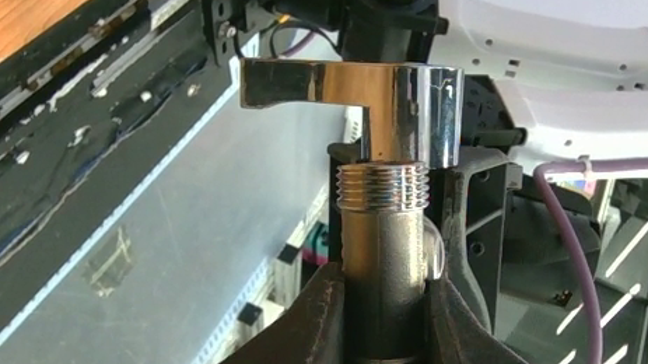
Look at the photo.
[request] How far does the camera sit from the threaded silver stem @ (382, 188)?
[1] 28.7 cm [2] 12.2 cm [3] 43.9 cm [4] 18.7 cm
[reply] 2
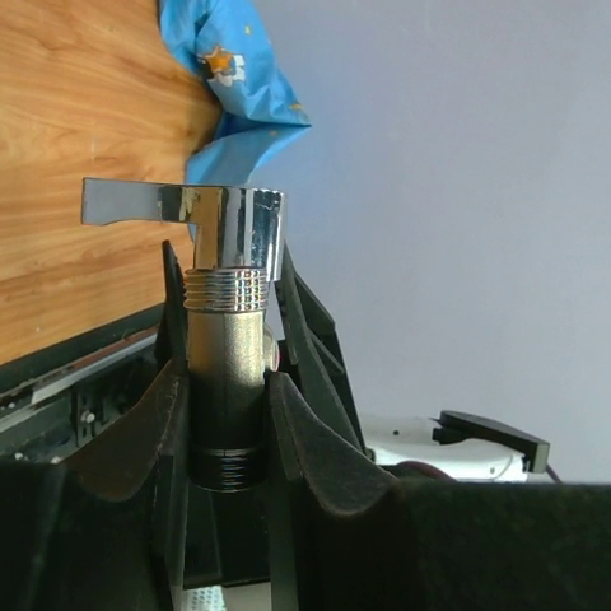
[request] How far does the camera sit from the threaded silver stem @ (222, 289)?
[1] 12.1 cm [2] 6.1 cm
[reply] 1
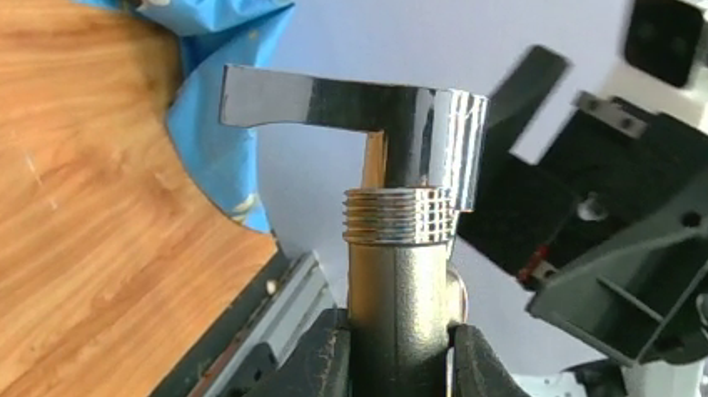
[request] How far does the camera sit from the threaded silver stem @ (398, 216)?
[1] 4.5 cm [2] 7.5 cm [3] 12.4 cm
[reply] 3
